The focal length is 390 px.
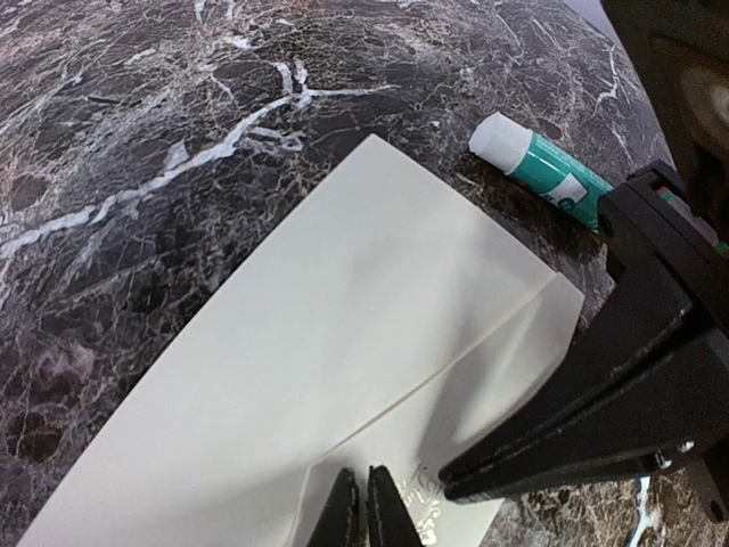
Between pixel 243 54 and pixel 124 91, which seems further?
pixel 243 54

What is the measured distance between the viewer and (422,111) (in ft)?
0.539

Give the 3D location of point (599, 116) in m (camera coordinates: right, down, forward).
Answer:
(0.169, -0.109, 0.218)

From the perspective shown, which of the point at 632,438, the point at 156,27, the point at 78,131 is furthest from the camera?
the point at 156,27

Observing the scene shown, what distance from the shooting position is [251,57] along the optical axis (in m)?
0.153

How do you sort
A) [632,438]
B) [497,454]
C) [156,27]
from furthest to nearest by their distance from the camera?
[156,27] → [497,454] → [632,438]

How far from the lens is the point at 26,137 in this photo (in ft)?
0.363

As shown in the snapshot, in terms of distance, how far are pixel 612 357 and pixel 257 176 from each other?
0.389ft

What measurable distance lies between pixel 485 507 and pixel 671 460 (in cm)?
5.9

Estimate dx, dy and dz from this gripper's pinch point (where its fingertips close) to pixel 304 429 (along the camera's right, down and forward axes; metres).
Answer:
(-0.016, -0.012, 0.007)

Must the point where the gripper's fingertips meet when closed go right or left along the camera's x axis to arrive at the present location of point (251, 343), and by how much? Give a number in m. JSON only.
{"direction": "left", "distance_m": 0.031}

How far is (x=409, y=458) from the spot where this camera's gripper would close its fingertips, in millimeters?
17

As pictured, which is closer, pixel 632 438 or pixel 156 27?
pixel 632 438

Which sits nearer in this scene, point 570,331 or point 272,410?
point 272,410

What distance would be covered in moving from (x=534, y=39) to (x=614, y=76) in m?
0.098

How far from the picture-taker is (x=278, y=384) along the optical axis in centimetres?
10.3

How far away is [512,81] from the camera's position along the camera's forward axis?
20.0cm

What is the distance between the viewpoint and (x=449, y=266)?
132 mm

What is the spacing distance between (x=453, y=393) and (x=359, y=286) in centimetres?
4.4

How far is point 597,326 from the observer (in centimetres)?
7.9

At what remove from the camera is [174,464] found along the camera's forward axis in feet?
0.285

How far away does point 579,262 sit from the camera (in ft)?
0.503

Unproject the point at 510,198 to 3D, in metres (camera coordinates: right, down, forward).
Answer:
(0.067, -0.032, 0.156)

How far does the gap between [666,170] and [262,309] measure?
0.127 m

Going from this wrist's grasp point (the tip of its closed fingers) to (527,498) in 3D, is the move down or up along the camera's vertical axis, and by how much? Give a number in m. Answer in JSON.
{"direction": "down", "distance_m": 0.020}

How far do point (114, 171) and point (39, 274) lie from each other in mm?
44

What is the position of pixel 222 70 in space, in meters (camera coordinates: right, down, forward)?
(-0.057, -0.088, 0.146)
